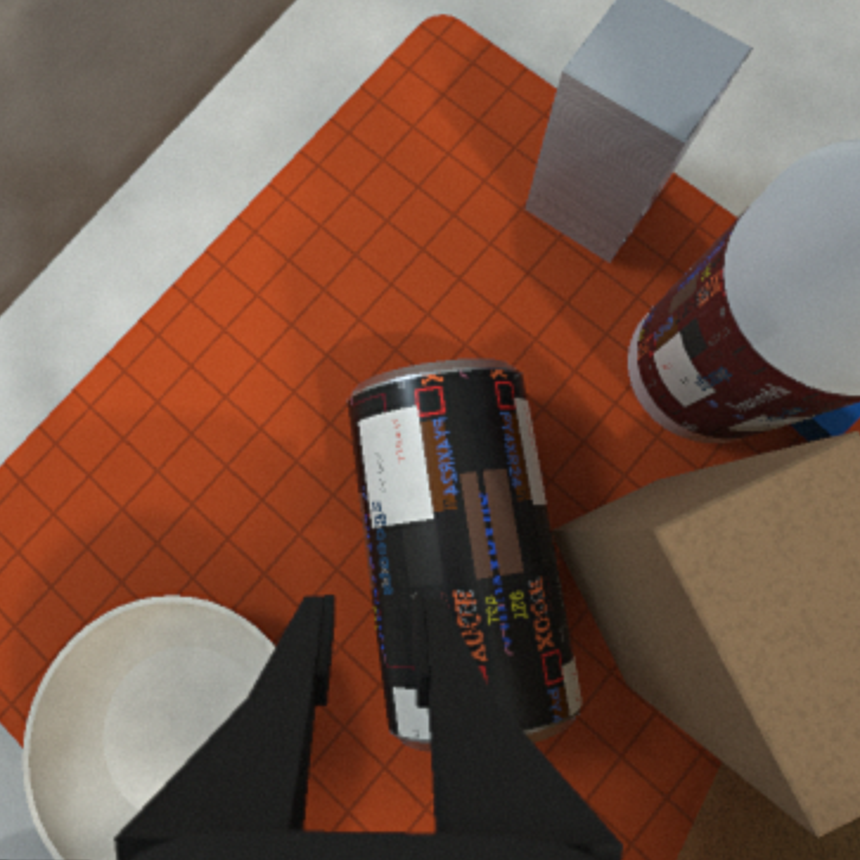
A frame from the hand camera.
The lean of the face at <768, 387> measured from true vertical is 0°.
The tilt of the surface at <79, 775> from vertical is 51°.
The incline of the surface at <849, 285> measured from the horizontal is 62°.
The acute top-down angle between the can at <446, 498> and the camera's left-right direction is 82°.
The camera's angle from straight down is 8°.
